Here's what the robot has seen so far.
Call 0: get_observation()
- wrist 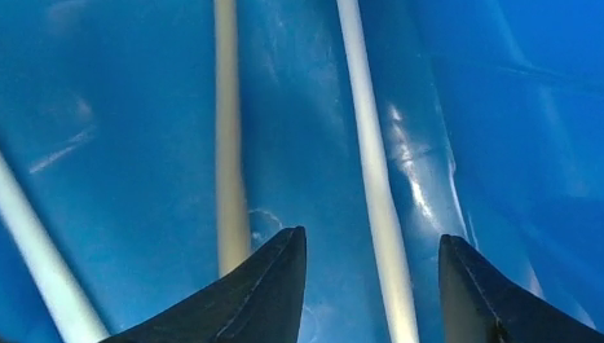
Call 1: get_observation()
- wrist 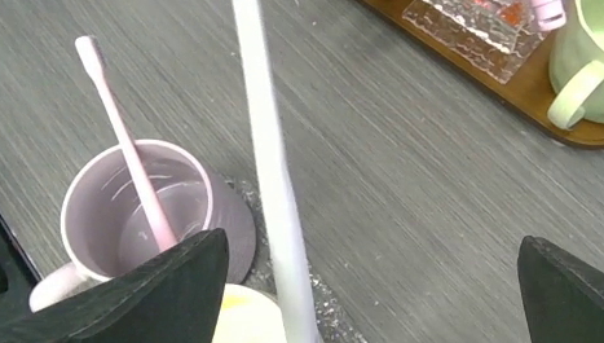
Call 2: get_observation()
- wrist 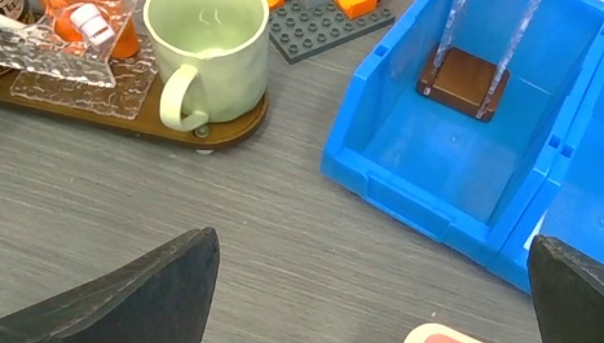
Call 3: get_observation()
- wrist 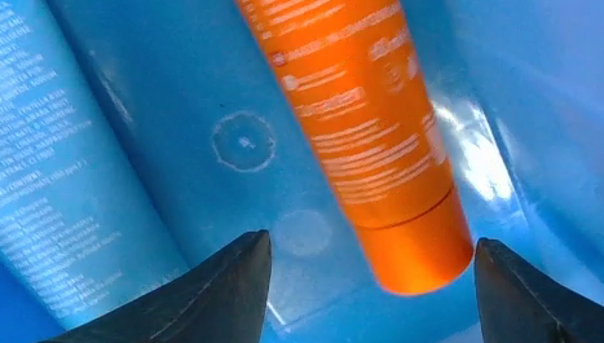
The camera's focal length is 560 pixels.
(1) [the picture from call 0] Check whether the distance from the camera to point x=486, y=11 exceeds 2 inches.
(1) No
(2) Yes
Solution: 2
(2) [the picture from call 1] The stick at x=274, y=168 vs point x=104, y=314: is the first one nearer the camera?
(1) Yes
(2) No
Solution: 2
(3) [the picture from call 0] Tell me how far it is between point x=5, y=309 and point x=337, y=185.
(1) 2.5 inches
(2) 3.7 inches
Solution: 2
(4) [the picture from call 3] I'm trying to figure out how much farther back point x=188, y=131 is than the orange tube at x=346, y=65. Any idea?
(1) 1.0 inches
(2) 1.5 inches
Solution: 2
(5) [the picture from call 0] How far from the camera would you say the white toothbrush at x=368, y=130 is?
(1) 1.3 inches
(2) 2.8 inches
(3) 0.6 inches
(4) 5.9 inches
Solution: 4
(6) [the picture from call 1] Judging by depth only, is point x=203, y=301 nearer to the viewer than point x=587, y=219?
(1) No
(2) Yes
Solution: 2
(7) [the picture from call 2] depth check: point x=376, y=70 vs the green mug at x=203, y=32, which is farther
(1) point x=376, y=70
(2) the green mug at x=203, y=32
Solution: 2
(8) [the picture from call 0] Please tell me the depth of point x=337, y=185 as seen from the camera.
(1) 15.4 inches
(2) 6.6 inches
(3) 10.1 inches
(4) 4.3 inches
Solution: 2
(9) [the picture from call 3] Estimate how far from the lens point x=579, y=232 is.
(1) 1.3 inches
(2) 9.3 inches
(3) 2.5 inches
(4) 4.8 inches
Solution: 4
